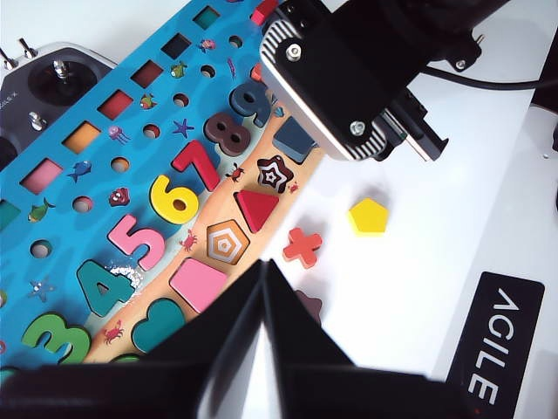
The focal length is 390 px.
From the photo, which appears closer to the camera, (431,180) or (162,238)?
(162,238)

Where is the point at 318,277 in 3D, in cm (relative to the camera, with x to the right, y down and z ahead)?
(2.9, 6.0, 35.6)

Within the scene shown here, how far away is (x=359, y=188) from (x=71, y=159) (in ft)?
0.847

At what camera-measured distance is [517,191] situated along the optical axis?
46.2 cm

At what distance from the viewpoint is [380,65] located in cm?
18.7

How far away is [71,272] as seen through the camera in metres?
0.285

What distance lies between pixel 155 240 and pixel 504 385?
33.8cm

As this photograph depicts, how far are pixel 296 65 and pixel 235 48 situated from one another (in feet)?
0.804

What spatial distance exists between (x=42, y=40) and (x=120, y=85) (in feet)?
0.448

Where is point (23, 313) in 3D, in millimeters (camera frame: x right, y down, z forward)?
(-178, 70, 268)

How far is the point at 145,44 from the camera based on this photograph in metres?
0.361

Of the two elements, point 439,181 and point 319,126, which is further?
point 439,181

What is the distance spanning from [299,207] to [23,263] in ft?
0.728

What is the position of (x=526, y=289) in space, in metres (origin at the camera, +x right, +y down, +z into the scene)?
(0.247, 0.081, 0.410)

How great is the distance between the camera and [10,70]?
33.6cm

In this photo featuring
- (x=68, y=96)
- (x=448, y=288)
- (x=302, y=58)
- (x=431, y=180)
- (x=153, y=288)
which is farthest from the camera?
(x=431, y=180)

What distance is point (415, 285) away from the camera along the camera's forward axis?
0.368 m

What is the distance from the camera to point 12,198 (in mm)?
284

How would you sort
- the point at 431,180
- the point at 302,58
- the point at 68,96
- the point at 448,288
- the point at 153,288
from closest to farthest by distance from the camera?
the point at 302,58, the point at 153,288, the point at 68,96, the point at 448,288, the point at 431,180

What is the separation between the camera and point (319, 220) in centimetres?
37.6

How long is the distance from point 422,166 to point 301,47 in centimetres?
28.8

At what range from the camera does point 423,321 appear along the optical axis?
1.167ft

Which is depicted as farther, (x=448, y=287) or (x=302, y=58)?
(x=448, y=287)
